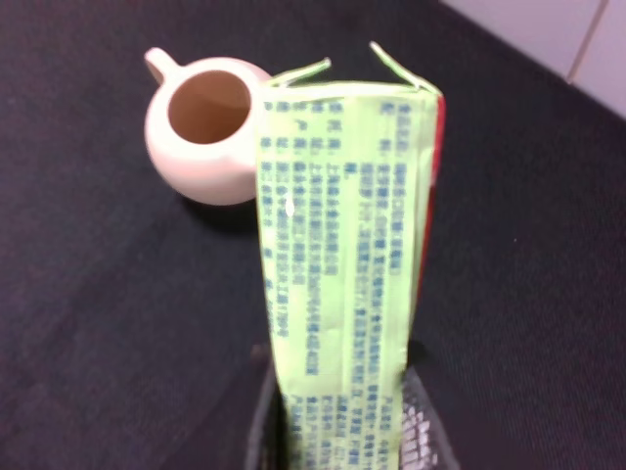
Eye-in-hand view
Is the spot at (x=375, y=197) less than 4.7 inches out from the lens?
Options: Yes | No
Yes
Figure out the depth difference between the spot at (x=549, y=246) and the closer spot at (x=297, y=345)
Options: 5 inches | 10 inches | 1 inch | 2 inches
10 inches
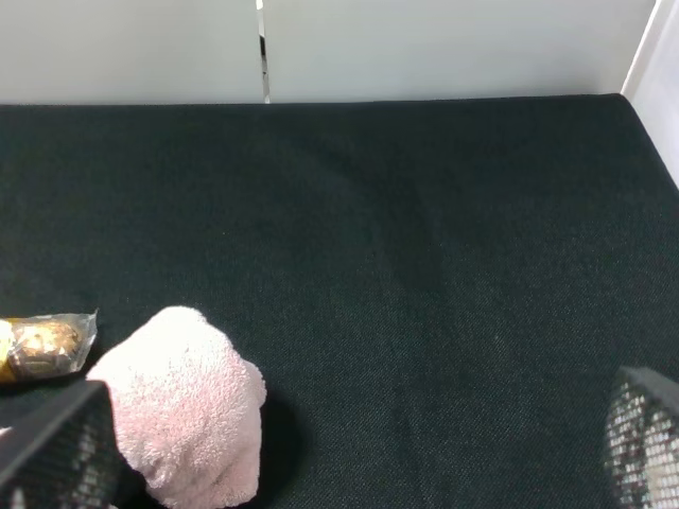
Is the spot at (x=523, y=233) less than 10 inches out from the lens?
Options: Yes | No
No
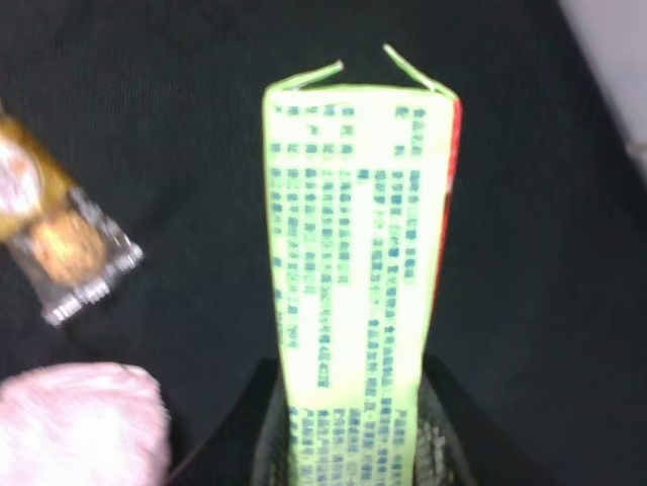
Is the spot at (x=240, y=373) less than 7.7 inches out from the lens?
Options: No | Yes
No
